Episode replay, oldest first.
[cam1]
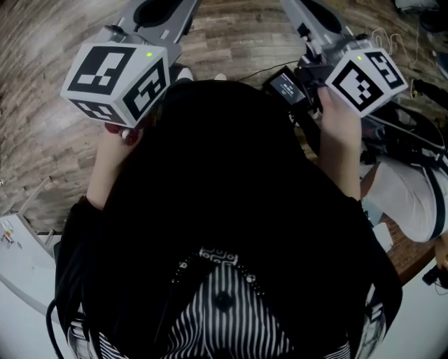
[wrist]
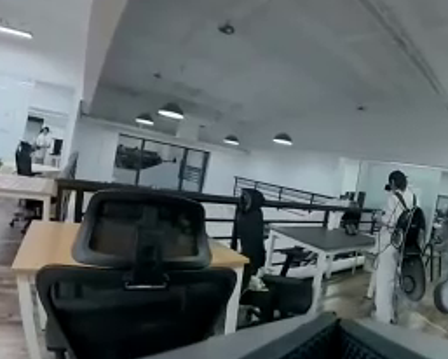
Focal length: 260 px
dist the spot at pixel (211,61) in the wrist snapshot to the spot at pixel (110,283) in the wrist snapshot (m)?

5.36 meters.

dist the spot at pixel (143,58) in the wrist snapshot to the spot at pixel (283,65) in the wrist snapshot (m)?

3.00 meters.

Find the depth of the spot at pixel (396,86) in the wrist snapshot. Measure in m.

4.09 meters.

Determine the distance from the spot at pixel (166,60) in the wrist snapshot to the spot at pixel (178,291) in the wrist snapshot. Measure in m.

5.80 meters.

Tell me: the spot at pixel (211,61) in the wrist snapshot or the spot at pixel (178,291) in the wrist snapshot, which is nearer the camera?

The spot at pixel (178,291) in the wrist snapshot.

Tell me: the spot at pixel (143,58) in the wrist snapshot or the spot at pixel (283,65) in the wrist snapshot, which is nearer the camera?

The spot at pixel (283,65) in the wrist snapshot.

